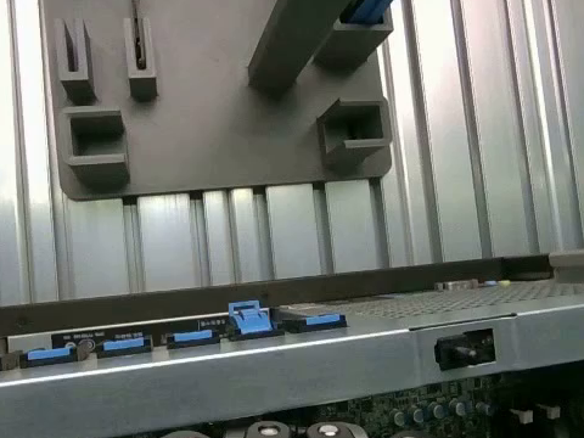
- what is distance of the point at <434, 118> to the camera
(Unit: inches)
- 13.6 in.
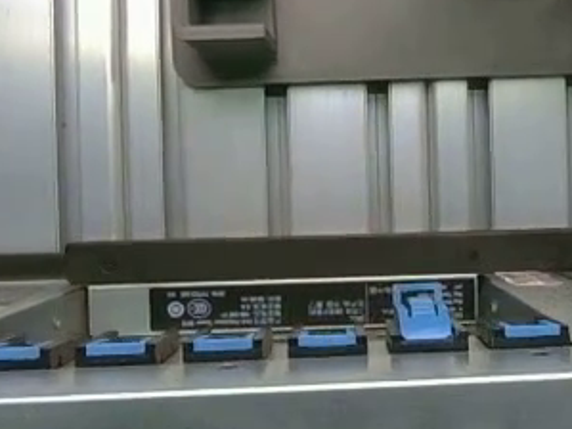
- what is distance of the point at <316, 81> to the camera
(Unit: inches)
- 11.5 in.
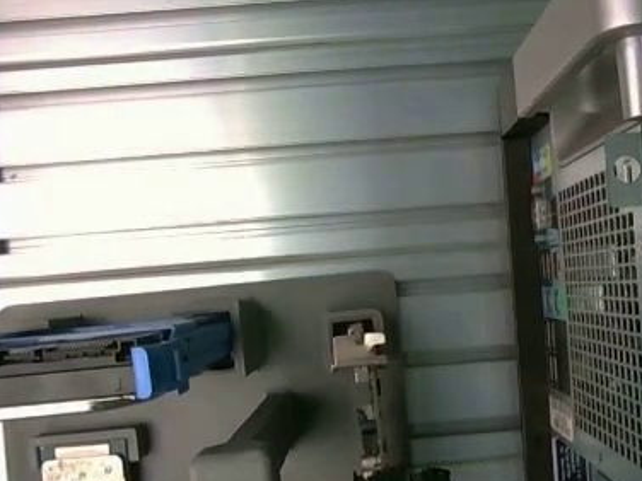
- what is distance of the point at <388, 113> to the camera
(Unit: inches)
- 14.8 in.
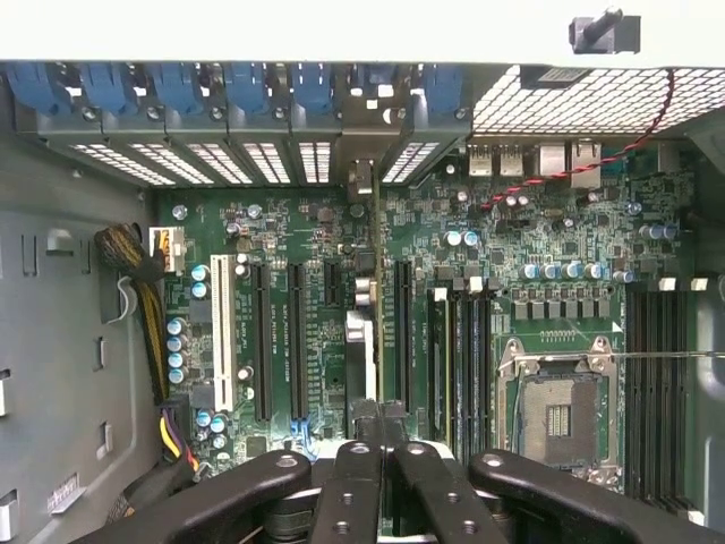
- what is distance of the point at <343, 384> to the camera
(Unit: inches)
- 10.2 in.
